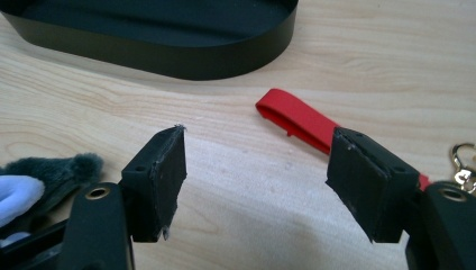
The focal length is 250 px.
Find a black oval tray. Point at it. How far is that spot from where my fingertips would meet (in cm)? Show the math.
Where the fingertips would meet: at (256, 149), depth: about 11.2 cm
Black oval tray: at (191, 39), depth: about 21.7 cm
Forward = object depth - fingertip depth = 21.7 - 11.2 = 10.5 cm
Right of the fingertips: about -5.0 cm
Down from the fingertips: about -9.1 cm
Straight-line distance = sqrt(forward^2 + right^2 + down^2) = sqrt(10.5^2 + (-5.0)^2 + (-9.1)^2) = 14.8 cm
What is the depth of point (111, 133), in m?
0.160
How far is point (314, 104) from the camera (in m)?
0.168
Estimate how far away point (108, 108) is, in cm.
17.4
